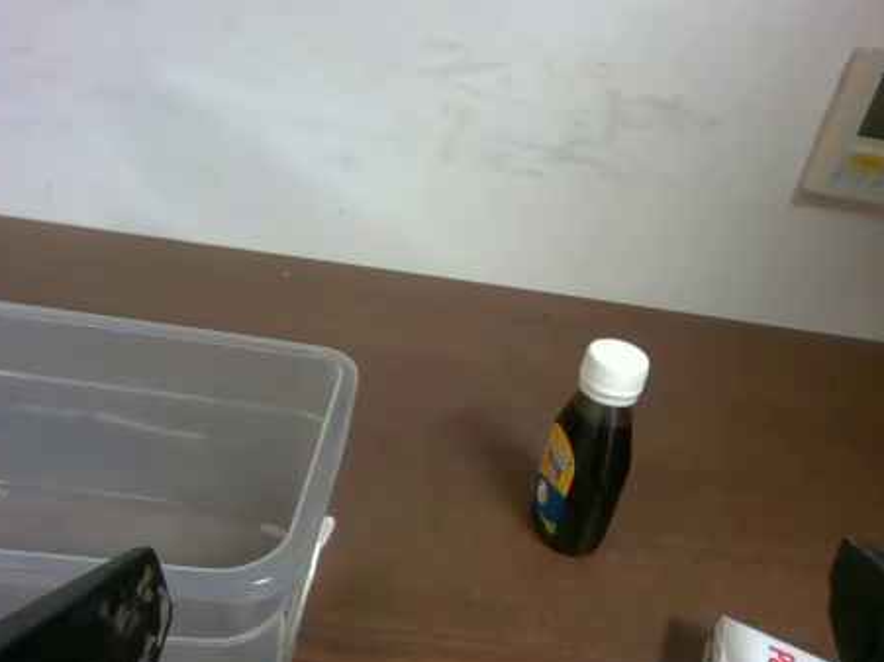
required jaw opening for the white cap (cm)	3.0
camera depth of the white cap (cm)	29.2
